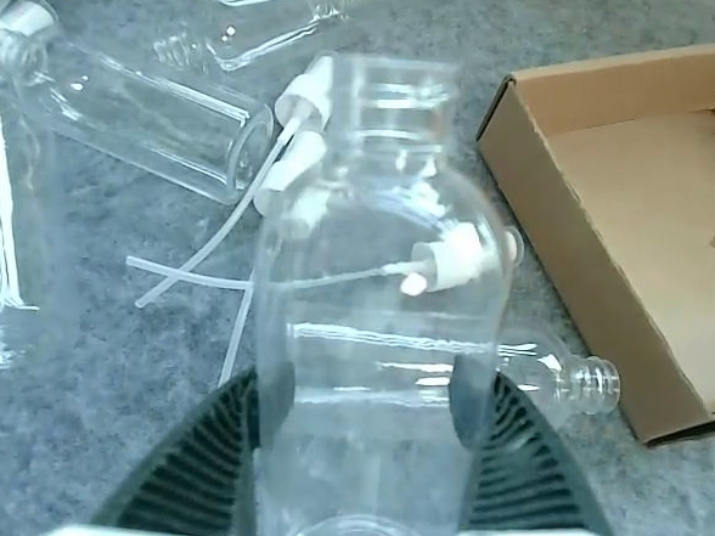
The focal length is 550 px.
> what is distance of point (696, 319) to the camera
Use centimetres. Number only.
23
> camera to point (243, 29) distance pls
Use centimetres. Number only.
28
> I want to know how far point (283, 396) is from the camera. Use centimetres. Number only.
12
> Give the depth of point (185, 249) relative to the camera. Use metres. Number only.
0.21
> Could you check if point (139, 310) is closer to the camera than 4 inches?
No.
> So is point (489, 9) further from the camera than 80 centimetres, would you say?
No.
